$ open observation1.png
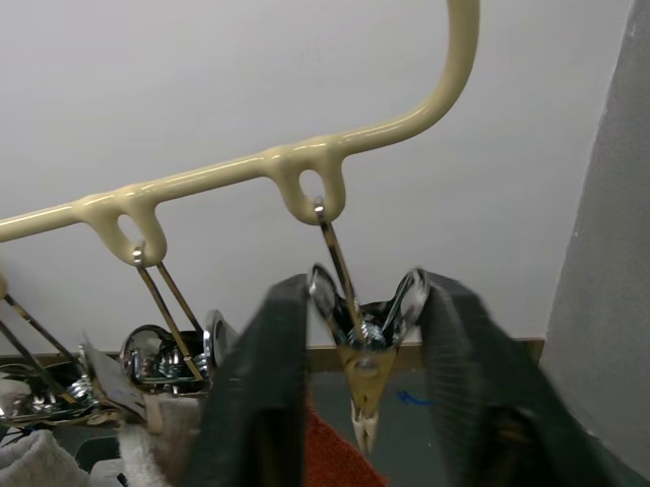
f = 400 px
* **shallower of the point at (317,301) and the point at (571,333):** the point at (317,301)
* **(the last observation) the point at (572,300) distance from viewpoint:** 0.776 meters
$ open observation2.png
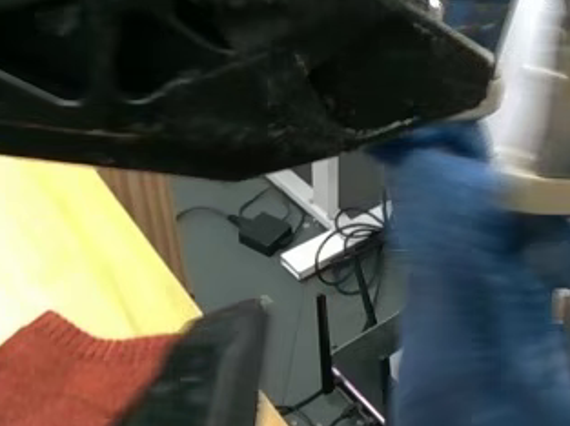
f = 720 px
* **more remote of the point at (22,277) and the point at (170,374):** the point at (22,277)
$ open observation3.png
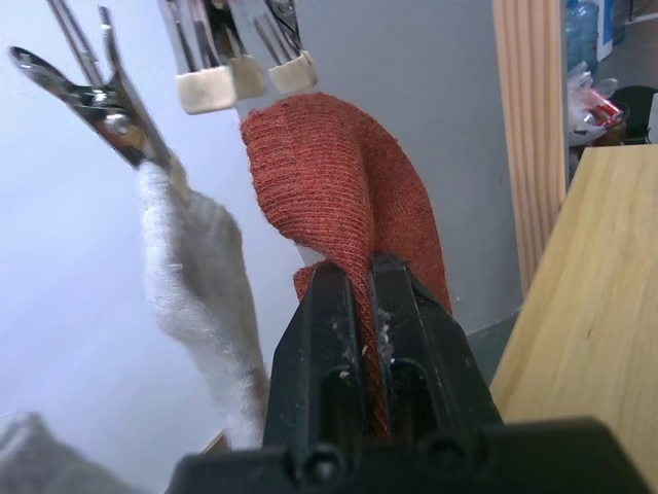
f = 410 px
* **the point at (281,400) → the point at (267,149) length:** 0.062 meters
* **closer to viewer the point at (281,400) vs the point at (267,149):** the point at (281,400)
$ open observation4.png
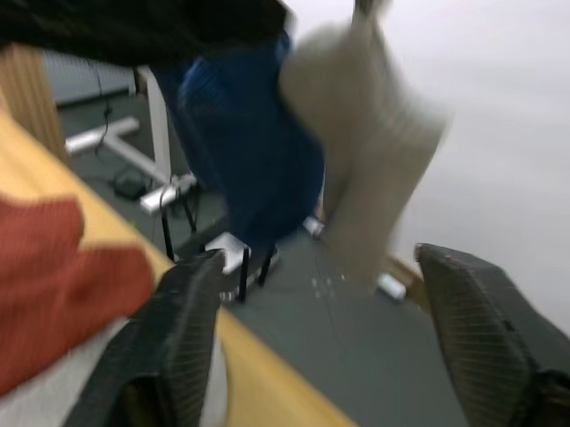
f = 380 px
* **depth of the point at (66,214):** 0.290 meters
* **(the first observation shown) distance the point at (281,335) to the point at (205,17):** 0.653 meters
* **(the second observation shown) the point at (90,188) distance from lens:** 0.430 meters
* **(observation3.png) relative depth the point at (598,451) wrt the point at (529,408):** -0.185 meters
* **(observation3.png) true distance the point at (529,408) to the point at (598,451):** 0.214 meters
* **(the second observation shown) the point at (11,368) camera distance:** 0.319 meters
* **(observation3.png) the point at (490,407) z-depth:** 0.063 meters
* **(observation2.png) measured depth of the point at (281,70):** 0.078 meters
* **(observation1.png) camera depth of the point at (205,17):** 0.591 meters
